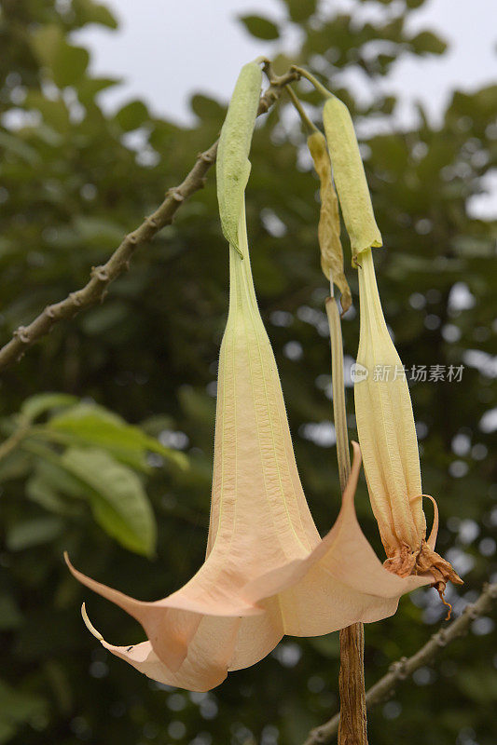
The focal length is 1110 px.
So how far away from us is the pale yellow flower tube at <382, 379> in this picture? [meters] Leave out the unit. 0.441
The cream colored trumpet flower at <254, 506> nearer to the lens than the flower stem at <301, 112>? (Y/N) Y.
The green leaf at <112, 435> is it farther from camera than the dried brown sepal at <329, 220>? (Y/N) Y.
